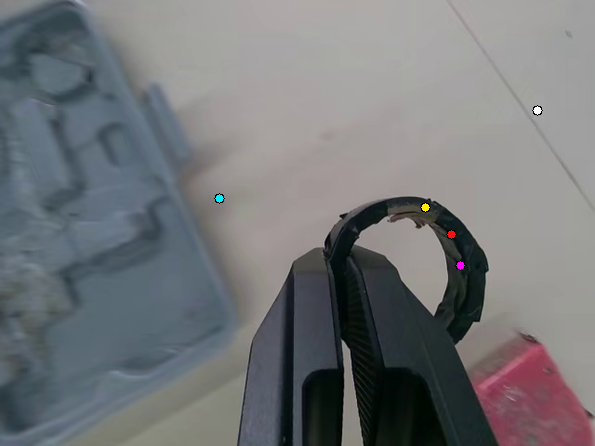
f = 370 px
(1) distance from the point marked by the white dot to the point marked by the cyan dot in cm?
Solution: 19.6 centimeters
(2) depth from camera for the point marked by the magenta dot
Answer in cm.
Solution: 8.9 centimeters
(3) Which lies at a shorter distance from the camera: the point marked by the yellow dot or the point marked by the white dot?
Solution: the point marked by the yellow dot
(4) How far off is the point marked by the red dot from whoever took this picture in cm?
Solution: 8.9 centimeters
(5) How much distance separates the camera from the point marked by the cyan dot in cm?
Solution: 19.5 centimeters
